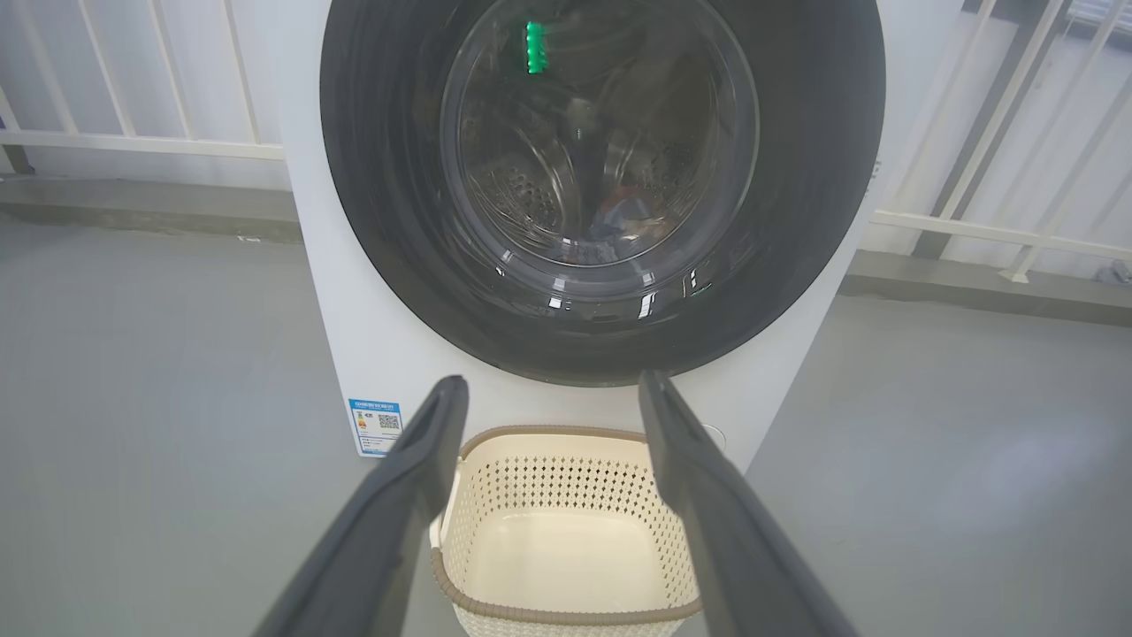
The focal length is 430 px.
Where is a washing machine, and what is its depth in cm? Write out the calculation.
Location: (591, 169)
Edge pixels: (302, 234), (860, 234)
Span in the image = 860 − 302 = 558 px
Physical span ≈ 58.3 cm
Distance = focal length × physical span ÷ span in the image = 430 × 58.3 ÷ 558 = 44.9 cm
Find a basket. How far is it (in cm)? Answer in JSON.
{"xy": [555, 536], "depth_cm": 56.2}
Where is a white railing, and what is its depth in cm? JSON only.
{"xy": [249, 147], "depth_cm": 97.9}
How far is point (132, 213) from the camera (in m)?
1.016
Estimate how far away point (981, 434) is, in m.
0.813
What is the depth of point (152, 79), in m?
0.920
